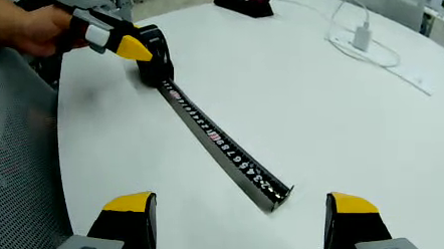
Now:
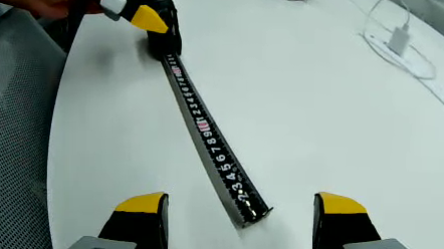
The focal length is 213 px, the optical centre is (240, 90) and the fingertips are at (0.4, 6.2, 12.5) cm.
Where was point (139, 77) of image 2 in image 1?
[138, 105]
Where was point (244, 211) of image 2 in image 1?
[270, 196]
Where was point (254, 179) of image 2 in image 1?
[269, 170]
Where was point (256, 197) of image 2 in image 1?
[276, 182]
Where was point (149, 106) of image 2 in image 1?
[157, 129]
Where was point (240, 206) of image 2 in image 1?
[266, 192]
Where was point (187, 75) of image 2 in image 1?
[186, 97]
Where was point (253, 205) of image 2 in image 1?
[276, 189]
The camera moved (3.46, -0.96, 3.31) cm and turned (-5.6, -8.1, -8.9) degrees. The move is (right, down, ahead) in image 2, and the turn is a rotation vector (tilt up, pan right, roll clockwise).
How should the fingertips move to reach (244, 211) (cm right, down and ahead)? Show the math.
Match in image 1: (270, 196)
Lens distortion: large, but it has little effect on this depth
Without the rotation = (270, 196) rotated by (5.6, 8.1, 8.9) degrees = (284, 179)
Disparity in x = 284 - 244 = 40 px
Pixels from centre = 284 - 240 = 44 px
Depth = (focal length × move right - pixels from centre × move ahead) / disparity = (213 × 3.46 - 44 × 3.31) / 40 = (736.98 - 145.64) / 40 = 591.34 / 40 = 14.8 cm
Right of the camera ≈ 0.3 cm
Down from the camera ≈ 9.5 cm
From the fingertips = (right, down, depth) - fingertips = (0.3, 9.5, 14.8) - (0.4, 6.2, 12.5) = (-0.1, 3.3, 2.3) cm
Between the fingers? no
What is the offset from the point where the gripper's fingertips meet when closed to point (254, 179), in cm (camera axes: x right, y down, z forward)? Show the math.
Match in image 1: (269, 170)
Lens distortion: small
Without the rotation = (269, 170) rotated by (5.6, 8.1, 8.9) degrees = (288, 155)
Disparity in x = 288 - 254 = 34 px
Pixels from centre = 288 - 240 = 48 px
Depth = (focal length × move right - pixels from centre × move ahead) / disparity = (213 × 3.46 - 48 × 3.31) / 34 = (736.98 - 158.88) / 34 = 578.1 / 34 = 17.0 cm
Right of the camera ≈ 1.2 cm
Down from the camera ≈ 7.6 cm
From the fingertips = (right, down, depth) - fingertips = (1.2, 7.6, 17.0) - (0.4, 6.2, 12.5) = (0.8, 1.4, 4.5) cm
Between the fingers? no
